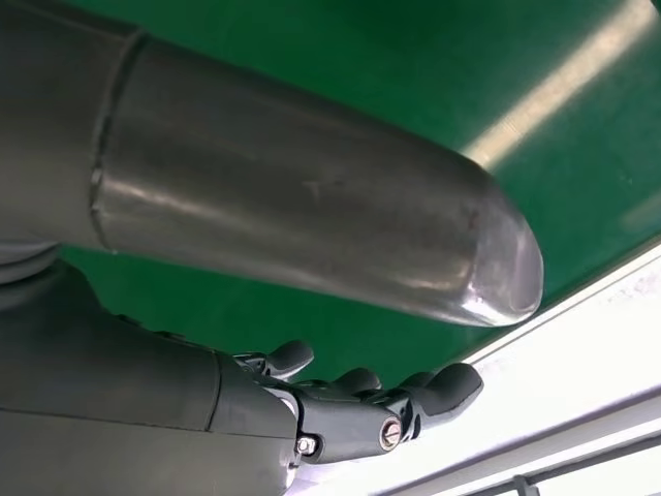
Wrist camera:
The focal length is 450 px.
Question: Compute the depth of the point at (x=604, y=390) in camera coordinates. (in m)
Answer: about 2.04 m

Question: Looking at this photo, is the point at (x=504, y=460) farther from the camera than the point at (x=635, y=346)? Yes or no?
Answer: yes

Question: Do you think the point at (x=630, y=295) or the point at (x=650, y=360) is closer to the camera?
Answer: the point at (x=630, y=295)

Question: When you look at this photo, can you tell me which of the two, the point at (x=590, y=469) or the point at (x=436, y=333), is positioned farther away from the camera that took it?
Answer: the point at (x=590, y=469)

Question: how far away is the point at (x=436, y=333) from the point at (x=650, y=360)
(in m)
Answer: about 1.75 m

